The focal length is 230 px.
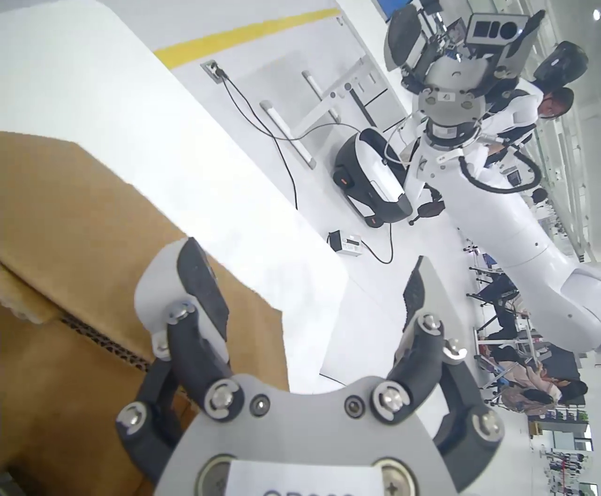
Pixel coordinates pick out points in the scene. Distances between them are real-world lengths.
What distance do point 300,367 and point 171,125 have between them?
0.385 meters

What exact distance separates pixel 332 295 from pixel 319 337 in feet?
0.275

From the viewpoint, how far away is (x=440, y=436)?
65 mm

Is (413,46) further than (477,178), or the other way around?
(477,178)

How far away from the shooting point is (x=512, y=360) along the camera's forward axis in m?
2.989

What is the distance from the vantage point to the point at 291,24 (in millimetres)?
1883

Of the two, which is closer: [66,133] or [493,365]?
[66,133]

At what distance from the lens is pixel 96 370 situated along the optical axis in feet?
0.590

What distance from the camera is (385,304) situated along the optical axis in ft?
5.707

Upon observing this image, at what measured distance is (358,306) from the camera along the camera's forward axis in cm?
151.4

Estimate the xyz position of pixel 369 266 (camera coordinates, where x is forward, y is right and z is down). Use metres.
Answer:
(1.713, 0.488, 0.137)

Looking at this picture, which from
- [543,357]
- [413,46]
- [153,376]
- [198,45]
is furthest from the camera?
[543,357]

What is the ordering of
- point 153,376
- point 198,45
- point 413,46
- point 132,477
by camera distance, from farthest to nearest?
point 198,45 > point 413,46 > point 132,477 > point 153,376

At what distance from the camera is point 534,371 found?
2735mm

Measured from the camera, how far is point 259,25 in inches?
62.00

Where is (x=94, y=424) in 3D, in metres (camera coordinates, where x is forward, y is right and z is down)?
(0.170, -0.177, 0.147)

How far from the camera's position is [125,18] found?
0.893 meters

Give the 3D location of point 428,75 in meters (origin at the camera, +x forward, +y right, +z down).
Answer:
(0.230, 0.132, -0.187)

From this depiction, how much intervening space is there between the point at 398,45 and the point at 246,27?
190.3cm

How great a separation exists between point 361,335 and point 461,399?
1521 mm

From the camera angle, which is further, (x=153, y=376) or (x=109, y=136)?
(x=109, y=136)

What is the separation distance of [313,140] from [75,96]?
1.530 meters

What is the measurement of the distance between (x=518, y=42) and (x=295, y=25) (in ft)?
8.403
